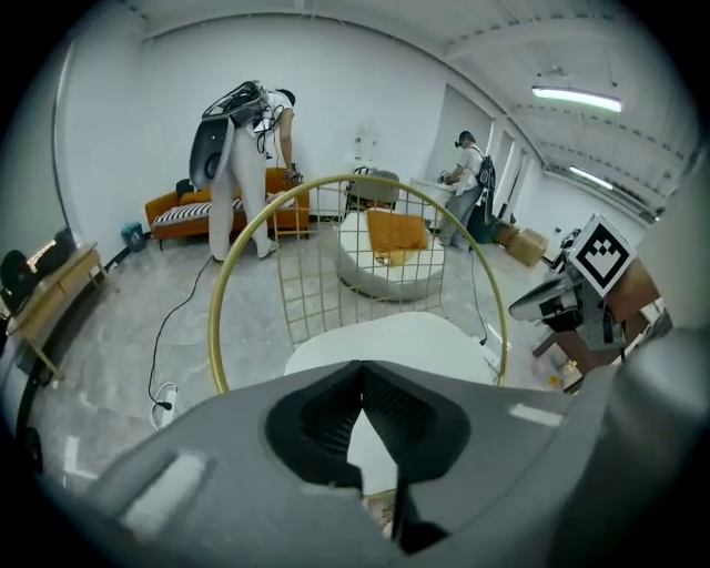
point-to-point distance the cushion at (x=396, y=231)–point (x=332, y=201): 4 ft
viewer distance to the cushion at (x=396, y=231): 4 ft
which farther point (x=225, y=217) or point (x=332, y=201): Point (x=332, y=201)
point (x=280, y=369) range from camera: 2 ft
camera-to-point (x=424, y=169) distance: 7 ft
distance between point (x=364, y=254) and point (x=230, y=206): 4 ft
